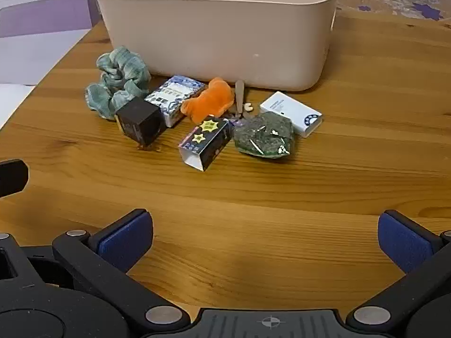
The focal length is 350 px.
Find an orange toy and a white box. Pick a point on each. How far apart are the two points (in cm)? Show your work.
Orange toy: pixel (209, 99), depth ≈ 36.7 cm
White box: pixel (290, 113), depth ≈ 37.2 cm
Difference in the image plane ≈ 8.6 cm
Depth difference = 37.2 - 36.7 = 0.5 cm
Total distance = √(difference in the image plane² + depth difference²) = √(8.6² + 0.5²) = 8.6 cm
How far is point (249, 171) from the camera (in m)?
0.33
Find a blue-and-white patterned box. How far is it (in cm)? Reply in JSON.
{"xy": [174, 93], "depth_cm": 38.7}
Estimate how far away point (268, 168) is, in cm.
33.5
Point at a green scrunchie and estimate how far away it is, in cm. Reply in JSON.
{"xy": [116, 82], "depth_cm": 40.0}
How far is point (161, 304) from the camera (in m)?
0.06
